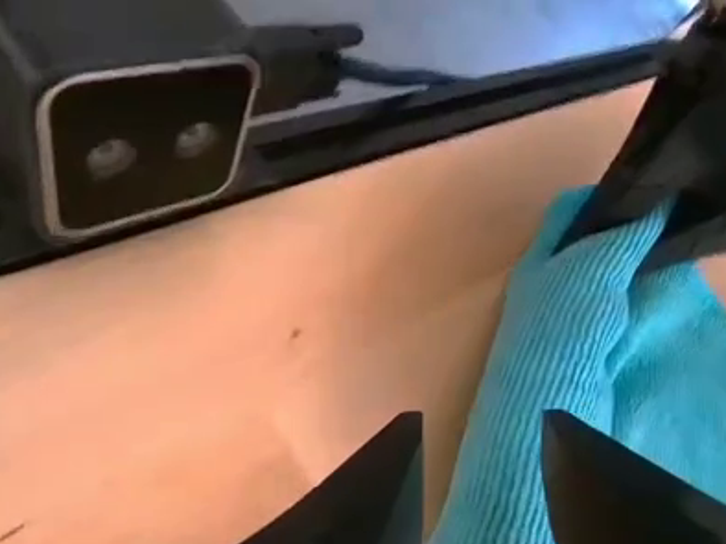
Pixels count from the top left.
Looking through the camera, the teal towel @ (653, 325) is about 20 cm away.
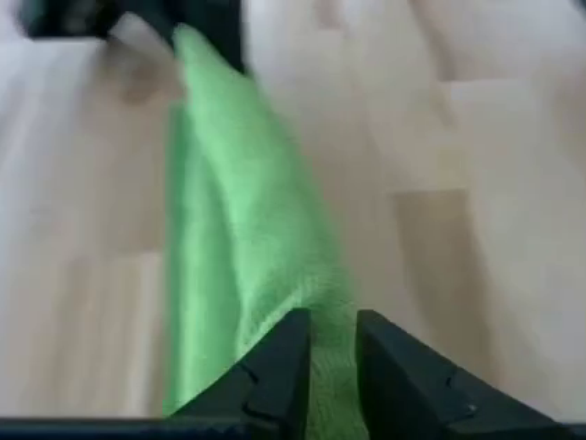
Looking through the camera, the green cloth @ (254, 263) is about 13 cm away.
